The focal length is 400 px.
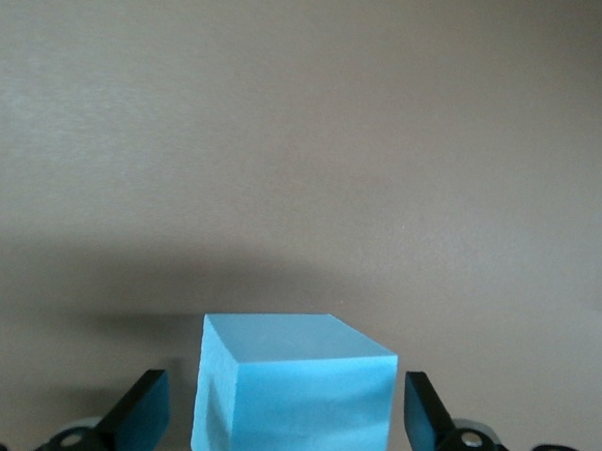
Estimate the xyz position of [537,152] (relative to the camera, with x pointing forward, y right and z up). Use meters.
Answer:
(0.243, 0.146, 0.045)

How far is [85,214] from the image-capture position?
15.3 centimetres

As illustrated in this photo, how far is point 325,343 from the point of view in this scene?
14.7cm

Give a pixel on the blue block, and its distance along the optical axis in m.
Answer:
(294, 395), 0.127 m

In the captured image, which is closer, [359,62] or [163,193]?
[163,193]

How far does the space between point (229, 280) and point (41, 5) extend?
0.122 m

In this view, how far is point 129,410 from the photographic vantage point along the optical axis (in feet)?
0.401

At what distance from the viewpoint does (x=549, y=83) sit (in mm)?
243

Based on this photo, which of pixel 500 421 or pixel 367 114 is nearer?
pixel 367 114

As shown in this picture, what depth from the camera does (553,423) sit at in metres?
0.263

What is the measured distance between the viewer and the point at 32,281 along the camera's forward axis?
14.8 cm

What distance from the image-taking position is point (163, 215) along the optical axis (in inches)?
6.43

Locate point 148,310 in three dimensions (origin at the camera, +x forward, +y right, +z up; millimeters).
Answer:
(164, -61, -35)

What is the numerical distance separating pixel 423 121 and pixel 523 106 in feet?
0.257

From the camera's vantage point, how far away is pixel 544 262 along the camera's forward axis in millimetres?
250

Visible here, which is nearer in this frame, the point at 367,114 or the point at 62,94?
the point at 62,94

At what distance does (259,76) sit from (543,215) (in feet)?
0.640

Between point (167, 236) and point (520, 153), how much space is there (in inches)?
8.10
